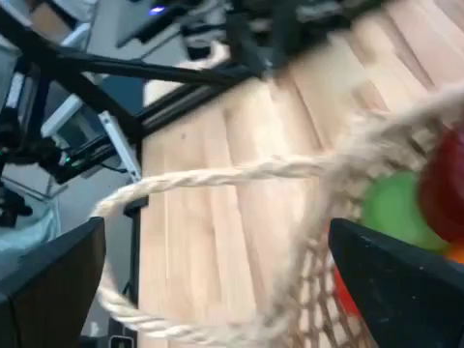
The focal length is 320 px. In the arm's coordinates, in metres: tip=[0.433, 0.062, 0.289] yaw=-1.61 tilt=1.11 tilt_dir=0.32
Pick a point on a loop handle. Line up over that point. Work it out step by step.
Loop handle: pixel (205, 183)
Where the gripper would land: (377, 342)
Gap right in the image ~ -0.030 m
Gap up in the image ~ 0.054 m
Image right, in the arm's axes = (cos(yaw), sin(yaw)) = (cos(-1.61), sin(-1.61)) = (-0.039, -0.999)
Image up, in the arm's axes = (-sin(yaw), cos(yaw)) = (0.999, -0.039)
Move = gap right * image right + gap up * image up = -0.030 * (-0.039, -0.999) + 0.054 * (0.999, -0.039) = (0.055, 0.028) m
Goal = tip + move = (0.433, 0.062) + (0.055, 0.028) = (0.488, 0.090) m
Length of the move = sqrt(0.055**2 + 0.028**2) = 0.062 m
Already lined up (within 0.02 m)? 0.062 >= 0.02, so no
